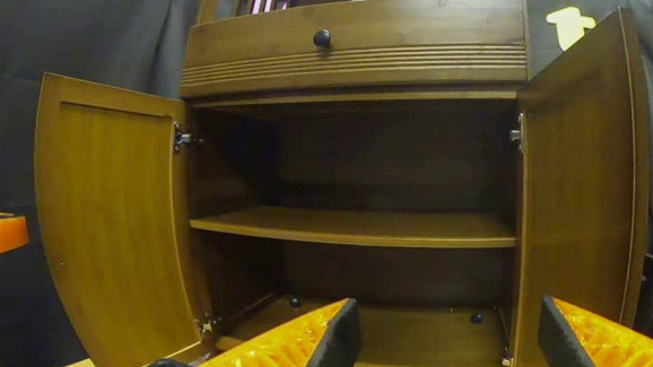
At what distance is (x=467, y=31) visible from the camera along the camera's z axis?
420mm

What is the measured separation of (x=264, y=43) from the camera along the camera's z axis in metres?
0.52

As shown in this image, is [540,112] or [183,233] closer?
[540,112]

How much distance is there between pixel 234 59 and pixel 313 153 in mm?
375

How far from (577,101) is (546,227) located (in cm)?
16.4

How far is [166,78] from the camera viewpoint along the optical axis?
1.24 meters

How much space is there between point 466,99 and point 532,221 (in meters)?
0.20

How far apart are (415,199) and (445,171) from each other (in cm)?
10.0

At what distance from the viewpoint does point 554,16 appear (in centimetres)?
111.4

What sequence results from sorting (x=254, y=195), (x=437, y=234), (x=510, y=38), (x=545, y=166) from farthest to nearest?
(x=254, y=195)
(x=437, y=234)
(x=510, y=38)
(x=545, y=166)

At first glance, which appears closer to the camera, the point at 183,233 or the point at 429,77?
the point at 429,77

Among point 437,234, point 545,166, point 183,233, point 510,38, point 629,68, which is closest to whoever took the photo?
point 629,68

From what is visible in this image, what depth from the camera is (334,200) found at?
86.5 centimetres

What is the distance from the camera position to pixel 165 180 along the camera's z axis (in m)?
0.56

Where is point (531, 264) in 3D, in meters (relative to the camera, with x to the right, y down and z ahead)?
(0.235, 0.117, 0.375)

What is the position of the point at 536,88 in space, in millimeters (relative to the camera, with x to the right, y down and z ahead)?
(221, -117, 332)

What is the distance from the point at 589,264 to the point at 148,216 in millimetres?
569

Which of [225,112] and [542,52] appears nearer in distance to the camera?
[225,112]

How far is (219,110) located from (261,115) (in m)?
0.10

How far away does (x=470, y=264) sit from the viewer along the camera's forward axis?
32.33 inches

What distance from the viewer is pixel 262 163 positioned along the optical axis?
833 millimetres

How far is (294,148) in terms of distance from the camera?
88.1 centimetres

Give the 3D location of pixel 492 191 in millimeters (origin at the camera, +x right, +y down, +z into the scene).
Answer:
(361, 24, 744)
